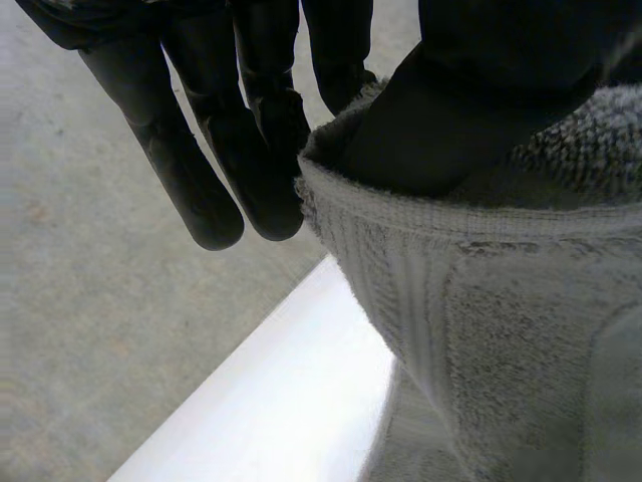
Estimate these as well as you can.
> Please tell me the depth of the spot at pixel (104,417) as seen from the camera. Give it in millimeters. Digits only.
670
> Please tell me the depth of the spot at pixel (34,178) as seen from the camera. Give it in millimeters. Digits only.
648
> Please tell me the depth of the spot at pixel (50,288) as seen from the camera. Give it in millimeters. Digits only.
650
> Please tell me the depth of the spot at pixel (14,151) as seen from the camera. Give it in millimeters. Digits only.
640
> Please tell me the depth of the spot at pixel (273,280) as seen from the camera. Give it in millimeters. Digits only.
796
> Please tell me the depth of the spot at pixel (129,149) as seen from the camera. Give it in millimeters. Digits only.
705
